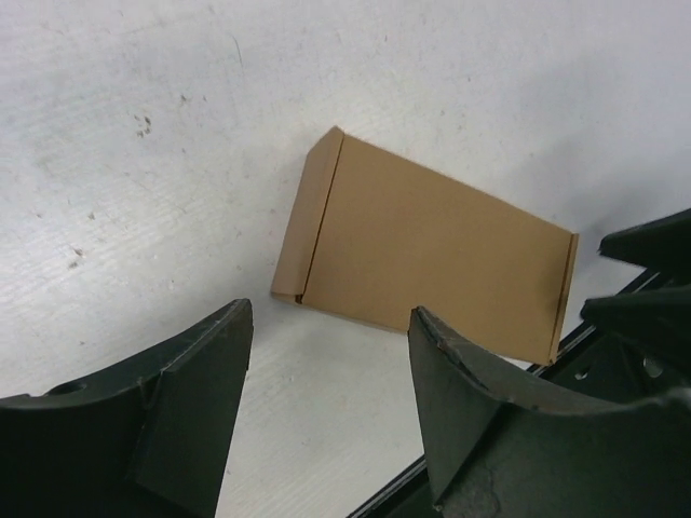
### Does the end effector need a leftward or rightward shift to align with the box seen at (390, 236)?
Right.

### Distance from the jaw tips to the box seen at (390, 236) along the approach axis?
0.077 m.

